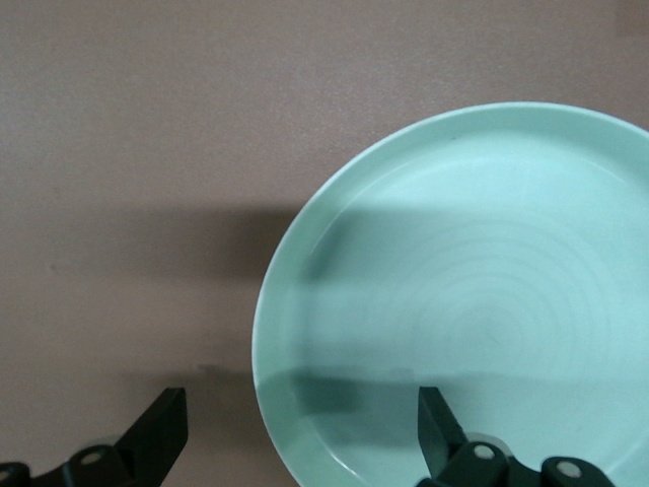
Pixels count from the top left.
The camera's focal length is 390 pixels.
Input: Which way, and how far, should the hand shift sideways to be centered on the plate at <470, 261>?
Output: About 2.6 in right.
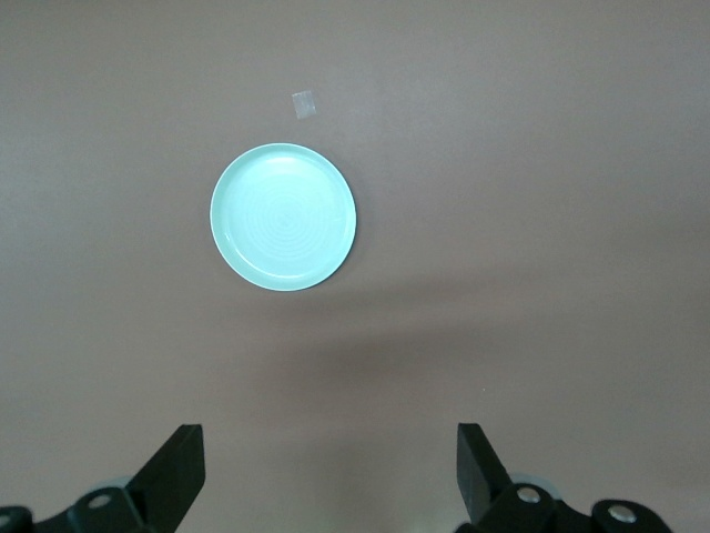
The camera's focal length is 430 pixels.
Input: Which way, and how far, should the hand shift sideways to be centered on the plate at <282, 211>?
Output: About 3.5 in left.
